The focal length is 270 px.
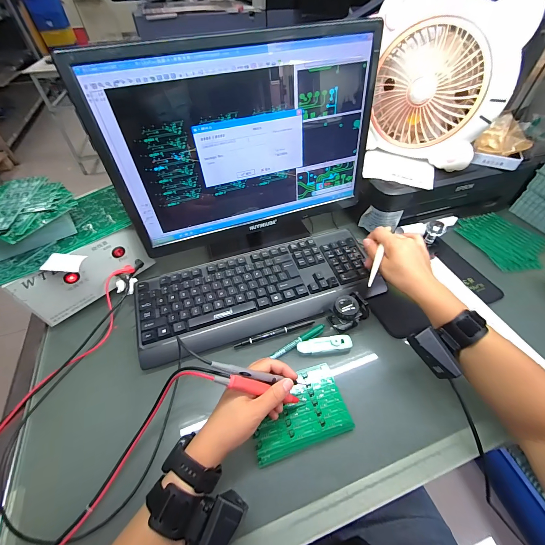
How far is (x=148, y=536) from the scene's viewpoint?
0.253 meters

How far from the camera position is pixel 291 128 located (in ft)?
1.445

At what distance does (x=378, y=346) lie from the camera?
43.5 cm

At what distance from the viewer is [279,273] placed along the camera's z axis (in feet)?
1.633

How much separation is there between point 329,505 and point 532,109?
2179 mm

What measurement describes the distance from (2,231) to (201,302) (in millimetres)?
282

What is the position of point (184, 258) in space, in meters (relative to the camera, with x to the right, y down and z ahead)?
(-0.196, -0.032, 0.597)

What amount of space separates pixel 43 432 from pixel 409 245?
1.932 feet

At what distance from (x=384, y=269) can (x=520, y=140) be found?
0.467 meters

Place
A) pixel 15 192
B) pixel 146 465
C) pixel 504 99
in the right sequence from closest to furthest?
pixel 146 465 → pixel 15 192 → pixel 504 99

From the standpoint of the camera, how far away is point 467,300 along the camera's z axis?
0.505 metres

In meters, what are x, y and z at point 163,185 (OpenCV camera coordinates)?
(-0.175, -0.140, 0.428)

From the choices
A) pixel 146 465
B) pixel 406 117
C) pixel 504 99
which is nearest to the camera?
pixel 146 465

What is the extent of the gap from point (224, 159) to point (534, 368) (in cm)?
50.8

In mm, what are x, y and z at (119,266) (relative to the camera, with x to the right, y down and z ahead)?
(-288, -12, 501)

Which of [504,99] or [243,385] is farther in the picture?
[504,99]

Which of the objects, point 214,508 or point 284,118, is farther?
point 284,118

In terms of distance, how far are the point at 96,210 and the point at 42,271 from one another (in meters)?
0.143

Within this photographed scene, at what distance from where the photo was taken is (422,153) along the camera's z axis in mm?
559

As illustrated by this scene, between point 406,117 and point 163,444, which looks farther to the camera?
point 406,117

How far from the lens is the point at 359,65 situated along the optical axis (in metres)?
0.423

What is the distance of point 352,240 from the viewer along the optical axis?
0.551 meters

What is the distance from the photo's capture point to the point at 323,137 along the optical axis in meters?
0.471
